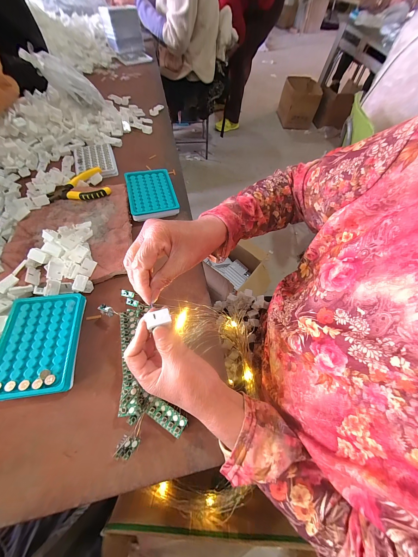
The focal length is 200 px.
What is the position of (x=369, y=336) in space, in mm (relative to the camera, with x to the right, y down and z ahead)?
(140, 51, 176)

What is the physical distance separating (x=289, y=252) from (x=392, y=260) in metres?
1.201

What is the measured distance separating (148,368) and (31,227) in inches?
14.41

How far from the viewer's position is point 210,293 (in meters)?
1.022

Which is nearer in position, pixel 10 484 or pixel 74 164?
pixel 10 484

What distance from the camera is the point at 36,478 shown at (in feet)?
0.736

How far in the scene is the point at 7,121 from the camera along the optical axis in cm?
46.3

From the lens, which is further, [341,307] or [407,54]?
[407,54]

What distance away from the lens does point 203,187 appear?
1573 millimetres

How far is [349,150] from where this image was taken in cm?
24.4

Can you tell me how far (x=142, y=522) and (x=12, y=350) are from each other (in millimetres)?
389

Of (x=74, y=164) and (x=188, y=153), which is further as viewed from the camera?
(x=188, y=153)

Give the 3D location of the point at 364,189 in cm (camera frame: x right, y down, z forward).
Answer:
(16.6, -9.5, 21.3)

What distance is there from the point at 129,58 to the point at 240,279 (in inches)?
43.74

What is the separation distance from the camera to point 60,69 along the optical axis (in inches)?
18.25

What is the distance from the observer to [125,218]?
403 millimetres

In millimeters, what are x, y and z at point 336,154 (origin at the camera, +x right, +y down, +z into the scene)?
(163, -159, 257)

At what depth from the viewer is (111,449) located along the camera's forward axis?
240 mm

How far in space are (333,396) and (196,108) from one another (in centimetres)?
188.6

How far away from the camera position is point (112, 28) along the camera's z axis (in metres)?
0.810

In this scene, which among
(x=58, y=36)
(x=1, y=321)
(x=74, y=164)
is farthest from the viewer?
(x=58, y=36)

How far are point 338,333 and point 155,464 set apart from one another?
25.5cm

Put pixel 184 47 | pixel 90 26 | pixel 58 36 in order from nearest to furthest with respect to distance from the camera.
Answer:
pixel 58 36 → pixel 90 26 → pixel 184 47
